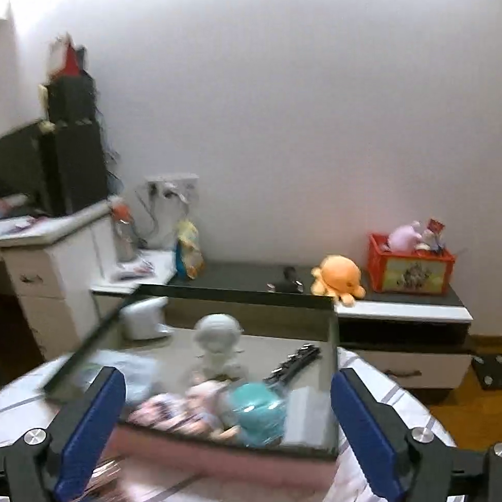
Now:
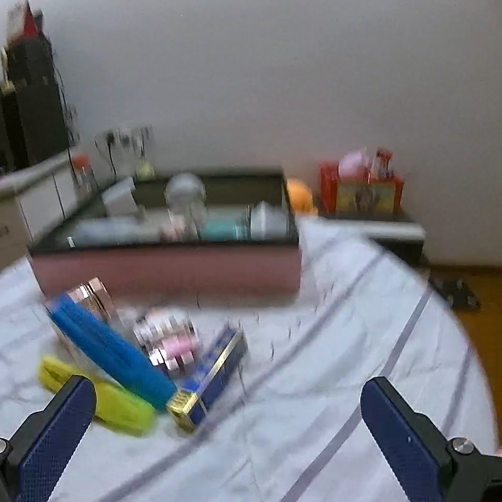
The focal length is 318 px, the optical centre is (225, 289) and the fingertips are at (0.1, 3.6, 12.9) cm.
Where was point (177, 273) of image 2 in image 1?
[200, 462]
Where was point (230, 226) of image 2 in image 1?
[264, 400]
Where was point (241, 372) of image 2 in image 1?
out of view
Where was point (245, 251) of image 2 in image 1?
[272, 457]
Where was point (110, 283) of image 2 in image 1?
[128, 453]
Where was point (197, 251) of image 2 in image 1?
[221, 449]
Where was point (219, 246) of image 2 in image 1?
[244, 450]
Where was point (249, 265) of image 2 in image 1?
[276, 469]
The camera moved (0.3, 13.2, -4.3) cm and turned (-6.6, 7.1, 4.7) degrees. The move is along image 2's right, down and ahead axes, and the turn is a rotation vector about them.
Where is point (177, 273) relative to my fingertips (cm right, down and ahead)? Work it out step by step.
Same point in image 1: (200, 462)
Lens distortion: too large to triangulate
Estimated depth ≈ 28.2 cm
Right of the camera = (x − centre x) × depth / focal length = (177 − 225) × 28.2 / 318 = -4.3 cm
Down from the camera = (y − centre y) × depth / focal length = (273 − 289) × 28.2 / 318 = -1.4 cm
From the fingertips = (right, down, depth) − fingertips = (-4.3, -1.4, 28.2) − (0.1, 3.6, 12.9) = (-4.4, -5.0, 15.3) cm
Is that point where the fingertips would close? no
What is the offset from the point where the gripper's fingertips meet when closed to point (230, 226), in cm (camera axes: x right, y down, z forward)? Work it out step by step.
Same point in image 1: (264, 400)
Lens distortion: small
With the camera's turn undone = (264, 400) rotated by (6.6, -7.1, -4.7) degrees = (231, 358)
Shift in y = 358 − 226 = 132 px
Pixels from centre = 358 − 289 = 69 px
Depth = (focal length × move down − pixels from centre × move ahead) / shift = (318 × 13.2 − 69 × (-4.3)) / 132 = (4197.6 − (-296.7)) / 132 = 4494.3 / 132 = 34.0 cm
Right of the camera = (x − centre x) × depth / focal length = (230 − 225) × 34.0 / 318 = 0.5 cm
Down from the camera = (y − centre y) × depth / focal length = (226 − 289) × 34.0 / 318 = -6.7 cm
From the fingertips = (right, down, depth) − fingertips = (0.5, -6.7, 34.0) − (0.1, 3.6, 12.9) = (0.4, -10.3, 21.1) cm
Is that point where the fingertips would close? no
